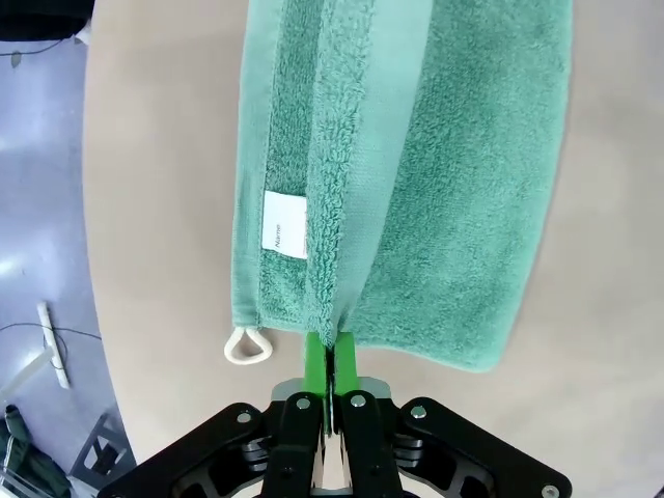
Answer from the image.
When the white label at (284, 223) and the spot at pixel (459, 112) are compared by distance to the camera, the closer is the spot at pixel (459, 112).
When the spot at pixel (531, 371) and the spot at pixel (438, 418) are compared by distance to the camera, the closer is the spot at pixel (438, 418).
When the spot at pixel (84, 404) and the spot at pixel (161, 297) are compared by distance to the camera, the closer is the spot at pixel (161, 297).
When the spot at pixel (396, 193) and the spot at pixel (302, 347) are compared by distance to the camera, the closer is the spot at pixel (396, 193).
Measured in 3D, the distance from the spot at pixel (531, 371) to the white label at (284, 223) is 7.1 in.
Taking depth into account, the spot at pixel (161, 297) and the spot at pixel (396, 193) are 6.2 in apart.
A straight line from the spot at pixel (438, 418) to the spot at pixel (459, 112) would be 5.4 in long.
